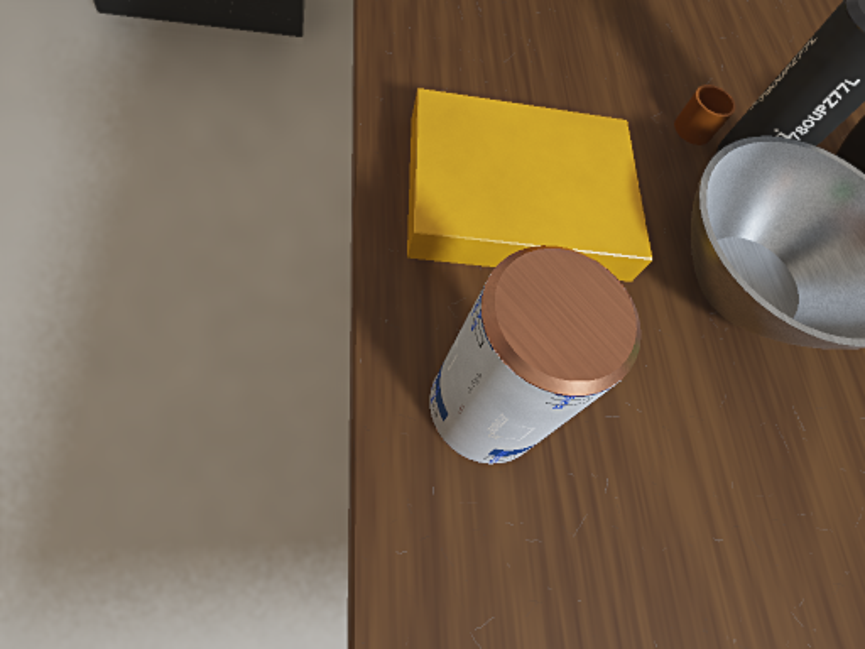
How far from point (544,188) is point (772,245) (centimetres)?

18.3 centimetres.

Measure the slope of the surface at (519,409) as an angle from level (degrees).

90°.

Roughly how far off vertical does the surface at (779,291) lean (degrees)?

90°.

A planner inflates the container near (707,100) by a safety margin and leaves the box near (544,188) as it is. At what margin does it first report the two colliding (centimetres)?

6.6 centimetres.

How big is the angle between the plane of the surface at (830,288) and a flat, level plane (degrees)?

54°.

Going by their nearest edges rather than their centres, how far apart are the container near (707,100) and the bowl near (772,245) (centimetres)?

5.6 centimetres.

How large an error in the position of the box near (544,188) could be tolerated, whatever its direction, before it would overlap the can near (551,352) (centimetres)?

6.2 centimetres.

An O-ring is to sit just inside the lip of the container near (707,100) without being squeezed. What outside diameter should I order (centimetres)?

2.8 centimetres.

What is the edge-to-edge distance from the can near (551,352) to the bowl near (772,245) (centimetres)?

11.1 centimetres.

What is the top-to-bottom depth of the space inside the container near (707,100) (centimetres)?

2.8 centimetres.

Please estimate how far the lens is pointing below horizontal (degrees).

62°.

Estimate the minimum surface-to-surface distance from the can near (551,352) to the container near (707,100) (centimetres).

25.4 centimetres.

